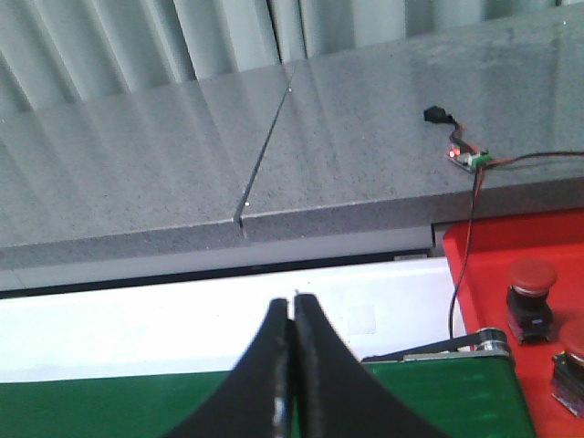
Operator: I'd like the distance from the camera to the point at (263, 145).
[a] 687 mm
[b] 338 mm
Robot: a
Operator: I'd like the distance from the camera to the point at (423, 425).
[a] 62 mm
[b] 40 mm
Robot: a
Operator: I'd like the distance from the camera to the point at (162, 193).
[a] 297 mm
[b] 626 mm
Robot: b
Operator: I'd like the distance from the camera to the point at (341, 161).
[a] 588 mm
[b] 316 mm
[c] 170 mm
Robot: a
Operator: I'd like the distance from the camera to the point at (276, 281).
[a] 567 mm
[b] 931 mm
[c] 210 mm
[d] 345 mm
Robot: a
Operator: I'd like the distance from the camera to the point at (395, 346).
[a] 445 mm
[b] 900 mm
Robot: a
